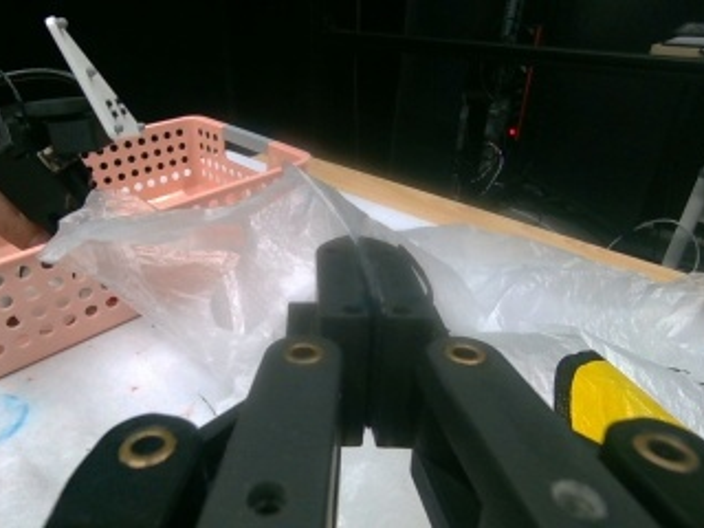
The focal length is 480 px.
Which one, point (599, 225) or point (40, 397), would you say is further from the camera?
point (599, 225)

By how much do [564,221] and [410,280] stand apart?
6.171ft

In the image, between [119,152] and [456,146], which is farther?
[456,146]

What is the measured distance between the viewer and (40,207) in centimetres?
28.4

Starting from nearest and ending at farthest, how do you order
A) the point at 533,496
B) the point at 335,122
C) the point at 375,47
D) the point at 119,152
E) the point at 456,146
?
the point at 533,496 < the point at 119,152 < the point at 375,47 < the point at 335,122 < the point at 456,146

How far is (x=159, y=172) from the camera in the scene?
520 mm

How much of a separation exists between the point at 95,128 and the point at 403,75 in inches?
50.12

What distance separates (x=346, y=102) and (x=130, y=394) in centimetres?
133.1

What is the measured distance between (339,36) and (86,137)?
1.19 metres

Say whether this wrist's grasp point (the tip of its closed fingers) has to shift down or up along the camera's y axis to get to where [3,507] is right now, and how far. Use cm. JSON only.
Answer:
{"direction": "down", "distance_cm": 11.2}

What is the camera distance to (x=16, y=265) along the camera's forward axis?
0.27 m

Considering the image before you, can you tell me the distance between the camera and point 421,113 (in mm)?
1544

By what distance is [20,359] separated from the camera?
295 millimetres

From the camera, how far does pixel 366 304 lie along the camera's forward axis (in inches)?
3.35

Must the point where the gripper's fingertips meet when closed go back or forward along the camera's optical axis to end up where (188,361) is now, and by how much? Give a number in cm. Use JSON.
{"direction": "forward", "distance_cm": 19.4}

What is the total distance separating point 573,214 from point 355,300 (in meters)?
1.93

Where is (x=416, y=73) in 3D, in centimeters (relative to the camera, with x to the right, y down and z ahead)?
(19.4, -57.7, 146.2)

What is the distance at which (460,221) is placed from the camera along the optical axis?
0.51 meters

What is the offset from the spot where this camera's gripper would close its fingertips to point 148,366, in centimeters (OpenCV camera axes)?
(-13.4, 6.0, 19.0)

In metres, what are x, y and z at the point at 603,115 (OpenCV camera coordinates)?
(0.852, -0.506, 1.681)

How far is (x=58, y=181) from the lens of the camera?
0.955 feet

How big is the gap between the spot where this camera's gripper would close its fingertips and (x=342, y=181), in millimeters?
502

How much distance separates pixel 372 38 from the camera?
4.136 ft

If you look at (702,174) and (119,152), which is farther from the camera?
(702,174)

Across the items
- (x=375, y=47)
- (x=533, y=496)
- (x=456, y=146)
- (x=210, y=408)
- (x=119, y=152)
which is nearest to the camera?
(x=533, y=496)

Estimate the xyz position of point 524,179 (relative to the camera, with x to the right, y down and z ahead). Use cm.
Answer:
(70.1, -34.7, 200.7)

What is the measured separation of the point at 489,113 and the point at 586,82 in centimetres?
33.4
